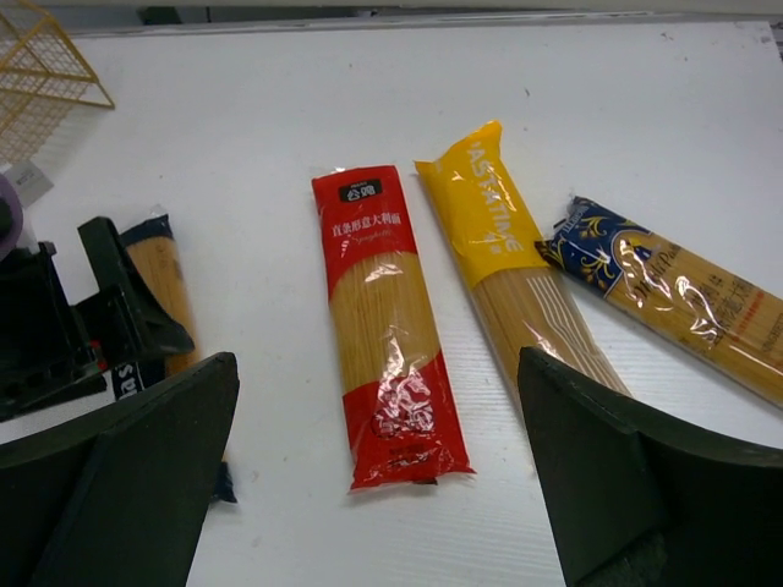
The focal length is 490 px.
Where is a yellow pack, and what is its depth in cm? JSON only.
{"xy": [491, 229], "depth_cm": 40.7}
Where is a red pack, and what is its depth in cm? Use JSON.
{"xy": [398, 400], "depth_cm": 35.2}
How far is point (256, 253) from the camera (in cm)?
46.4
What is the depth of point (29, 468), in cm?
6.5
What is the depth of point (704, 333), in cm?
35.6
